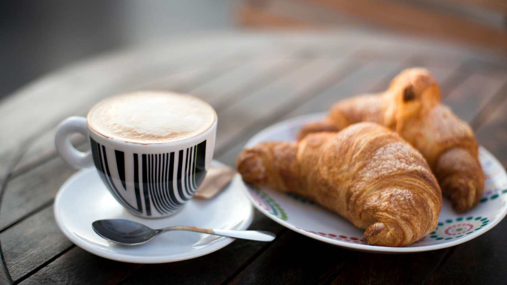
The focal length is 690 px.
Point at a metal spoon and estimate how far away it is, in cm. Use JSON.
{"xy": [146, 234], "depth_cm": 47.8}
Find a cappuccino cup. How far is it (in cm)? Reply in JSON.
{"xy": [144, 147], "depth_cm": 46.6}
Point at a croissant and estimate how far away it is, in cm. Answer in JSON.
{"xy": [354, 180], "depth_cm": 50.0}
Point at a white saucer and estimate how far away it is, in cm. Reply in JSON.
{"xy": [164, 246], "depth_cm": 47.4}
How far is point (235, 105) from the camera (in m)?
0.736
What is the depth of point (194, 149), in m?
0.489
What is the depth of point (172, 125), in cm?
49.5
